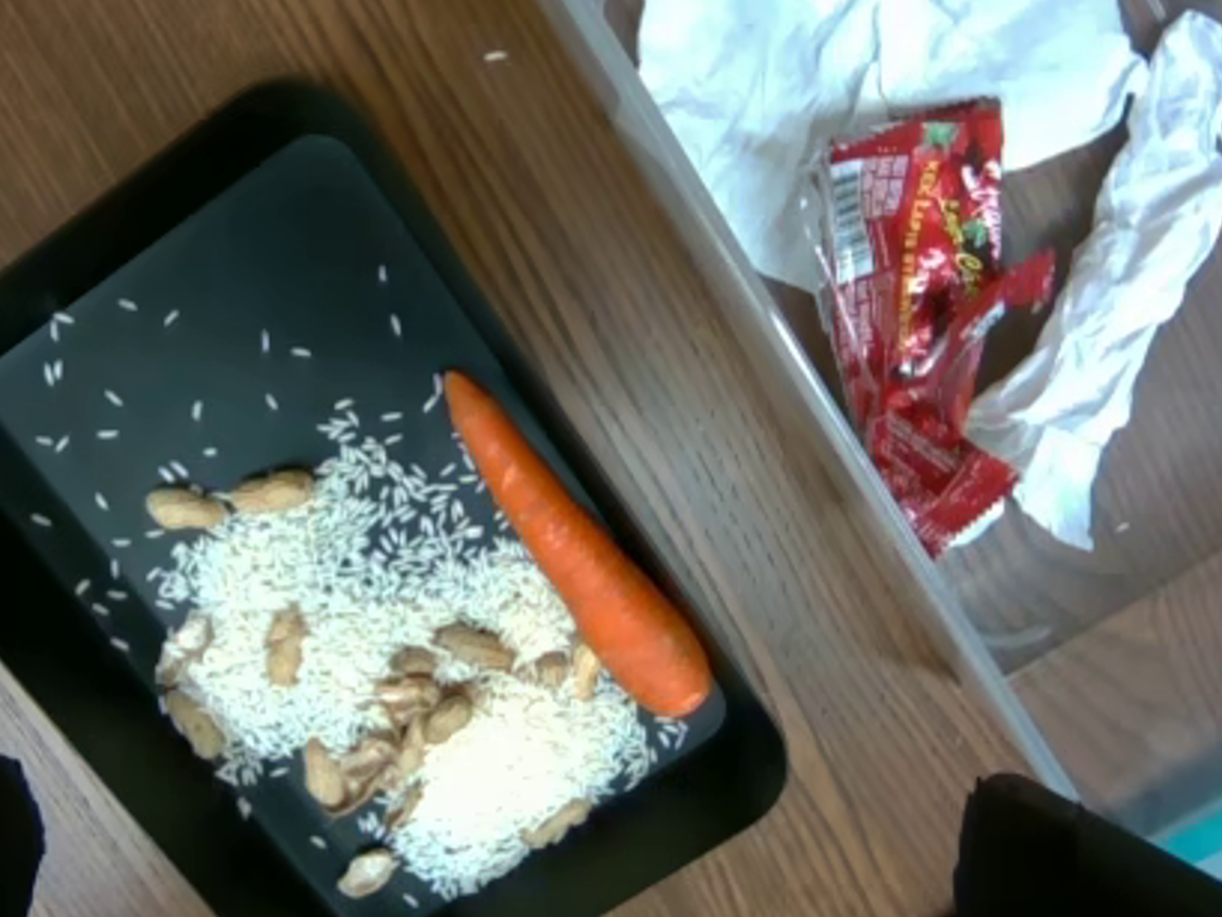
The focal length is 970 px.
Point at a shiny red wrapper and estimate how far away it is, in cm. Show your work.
Pixel: (924, 288)
Opposite edges: (897, 121), (994, 506)
Size in the image = sqrt((994 - 897)^2 + (506 - 121)^2) = 397 px
Physical size: about 11.8 cm
Distance from the camera = focal length * physical size / size in the image = 970 * 11.8 / 397 = 28.8 cm
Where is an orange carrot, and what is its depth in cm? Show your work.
Pixel: (575, 542)
Opposite edges: (451, 417), (700, 707)
Size in the image = sqrt((700 - 451)^2 + (707 - 417)^2) = 382 px
Physical size: about 12.4 cm
Distance from the camera = focal length * physical size / size in the image = 970 * 12.4 / 382 = 31.5 cm
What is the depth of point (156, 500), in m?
0.328
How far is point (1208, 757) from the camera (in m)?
0.354
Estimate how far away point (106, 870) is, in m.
0.358
